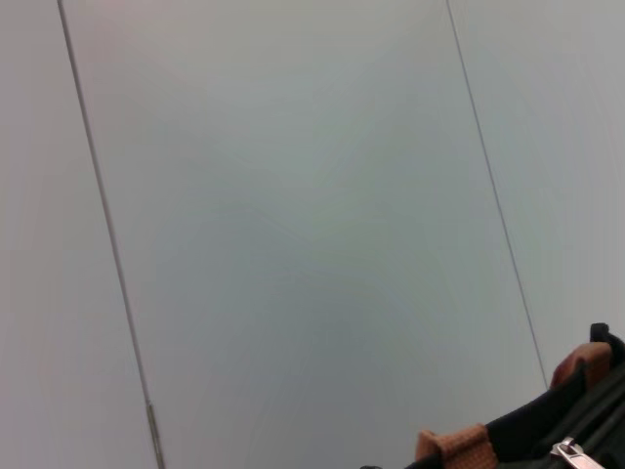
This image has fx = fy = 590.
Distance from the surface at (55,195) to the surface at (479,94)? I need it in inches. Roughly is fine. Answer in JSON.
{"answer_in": 17}
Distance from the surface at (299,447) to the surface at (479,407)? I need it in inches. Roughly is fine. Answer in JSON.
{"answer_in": 7}
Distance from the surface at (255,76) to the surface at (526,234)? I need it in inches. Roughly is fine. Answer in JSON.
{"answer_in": 13}
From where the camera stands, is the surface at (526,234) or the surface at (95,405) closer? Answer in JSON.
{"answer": "surface at (95,405)"}
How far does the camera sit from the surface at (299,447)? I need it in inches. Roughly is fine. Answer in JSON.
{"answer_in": 18}
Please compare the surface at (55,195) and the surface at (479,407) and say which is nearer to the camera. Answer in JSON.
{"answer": "surface at (55,195)"}
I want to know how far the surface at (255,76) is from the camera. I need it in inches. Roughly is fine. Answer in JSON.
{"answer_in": 20}
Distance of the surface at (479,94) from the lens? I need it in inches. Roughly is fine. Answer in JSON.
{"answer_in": 25}
